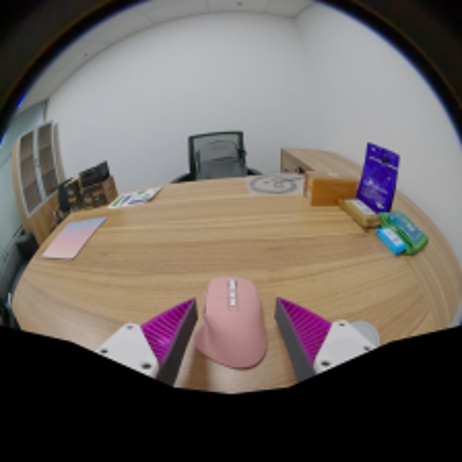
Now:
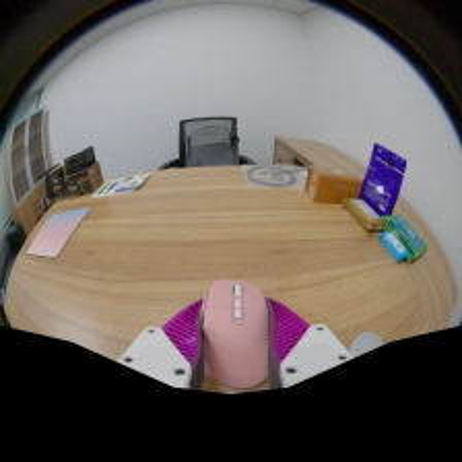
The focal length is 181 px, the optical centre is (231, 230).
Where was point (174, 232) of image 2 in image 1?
[181, 235]
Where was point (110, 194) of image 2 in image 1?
[124, 206]
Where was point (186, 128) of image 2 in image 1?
[195, 144]
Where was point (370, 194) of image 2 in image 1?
[367, 194]
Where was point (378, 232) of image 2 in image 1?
[374, 228]
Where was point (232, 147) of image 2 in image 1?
[239, 160]
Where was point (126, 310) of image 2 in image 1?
[135, 298]
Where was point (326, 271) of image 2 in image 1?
[318, 264]
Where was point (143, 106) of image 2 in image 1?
[152, 123]
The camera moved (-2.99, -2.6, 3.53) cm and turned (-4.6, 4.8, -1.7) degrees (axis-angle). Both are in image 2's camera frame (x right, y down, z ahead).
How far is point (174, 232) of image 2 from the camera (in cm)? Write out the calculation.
In image 1: (181, 235)
Lens distortion: small
Corrected for the turn = (181, 235) rotated by (4.6, -4.8, 1.7) degrees = (164, 219)
Disparity in y = 219 − 232 = -13 px
Pixels from centre = 219 − 230 = -11 px
Depth = (focal length × move down − pixels from centre × move ahead) ÷ disparity = (181 × (-2.6) − (-11) × 3.53) ÷ (-13) = (-470.6 − (-38.83)) ÷ (-13) = -431.77 ÷ (-13) = 33.2 cm
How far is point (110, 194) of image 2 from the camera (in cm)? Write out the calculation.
In image 1: (124, 206)
Lens distortion: too large to triangulate
Depth ≈ 47.1 cm
